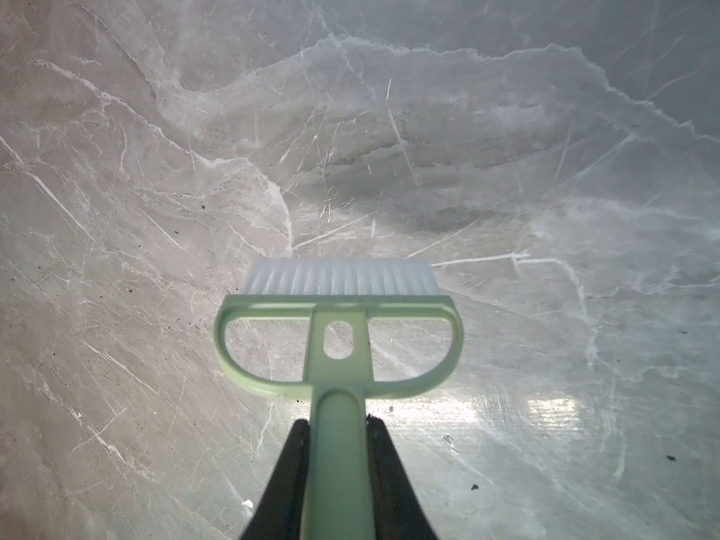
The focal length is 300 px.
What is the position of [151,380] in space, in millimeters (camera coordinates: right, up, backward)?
(-213, -106, -297)

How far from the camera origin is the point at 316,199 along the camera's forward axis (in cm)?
21.9

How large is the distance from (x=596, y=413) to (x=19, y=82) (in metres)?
0.607

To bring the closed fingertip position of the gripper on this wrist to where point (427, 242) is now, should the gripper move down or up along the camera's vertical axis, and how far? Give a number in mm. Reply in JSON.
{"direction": "up", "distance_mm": 65}

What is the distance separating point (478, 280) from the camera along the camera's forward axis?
193mm

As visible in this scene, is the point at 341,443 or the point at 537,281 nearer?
the point at 341,443

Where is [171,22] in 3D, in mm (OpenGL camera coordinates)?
(-161, 197, -240)

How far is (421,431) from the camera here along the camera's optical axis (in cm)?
21.6

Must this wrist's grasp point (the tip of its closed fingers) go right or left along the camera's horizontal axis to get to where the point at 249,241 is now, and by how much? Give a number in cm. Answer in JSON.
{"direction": "left", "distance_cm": 8.3}

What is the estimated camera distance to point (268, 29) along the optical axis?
0.214m

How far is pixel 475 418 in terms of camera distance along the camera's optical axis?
203mm

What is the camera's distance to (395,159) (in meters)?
0.199

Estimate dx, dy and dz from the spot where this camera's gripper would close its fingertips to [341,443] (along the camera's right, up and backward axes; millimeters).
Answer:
(3, 5, 15)

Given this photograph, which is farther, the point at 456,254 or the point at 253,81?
the point at 253,81

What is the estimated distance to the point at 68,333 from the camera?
1.096ft

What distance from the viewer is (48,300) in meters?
0.340

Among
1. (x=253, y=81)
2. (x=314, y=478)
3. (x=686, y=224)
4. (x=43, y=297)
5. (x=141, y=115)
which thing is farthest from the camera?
(x=43, y=297)

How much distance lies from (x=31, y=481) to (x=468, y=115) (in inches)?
26.73

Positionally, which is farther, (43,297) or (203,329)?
(43,297)

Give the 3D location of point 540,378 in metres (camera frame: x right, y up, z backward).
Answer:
(0.105, -0.060, -0.189)

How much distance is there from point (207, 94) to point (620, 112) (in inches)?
10.87

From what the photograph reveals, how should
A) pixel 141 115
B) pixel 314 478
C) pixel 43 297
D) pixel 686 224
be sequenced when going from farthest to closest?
1. pixel 43 297
2. pixel 141 115
3. pixel 686 224
4. pixel 314 478

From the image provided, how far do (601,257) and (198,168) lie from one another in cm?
28.9

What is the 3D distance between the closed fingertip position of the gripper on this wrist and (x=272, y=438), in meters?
0.195

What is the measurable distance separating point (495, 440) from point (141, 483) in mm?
366

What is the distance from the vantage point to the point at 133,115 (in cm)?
26.5
